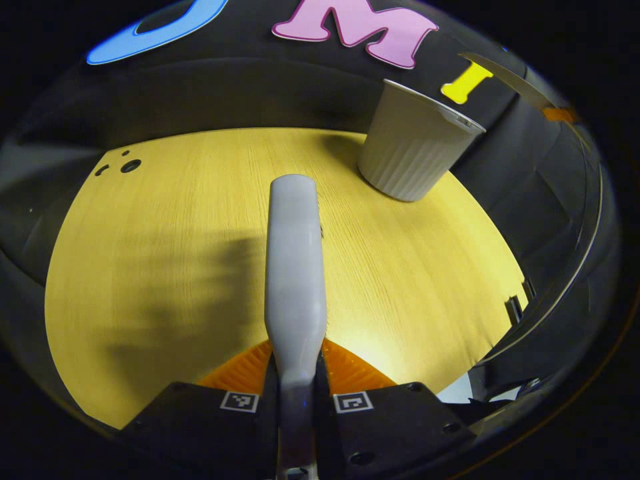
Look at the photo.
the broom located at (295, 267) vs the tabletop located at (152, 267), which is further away the tabletop
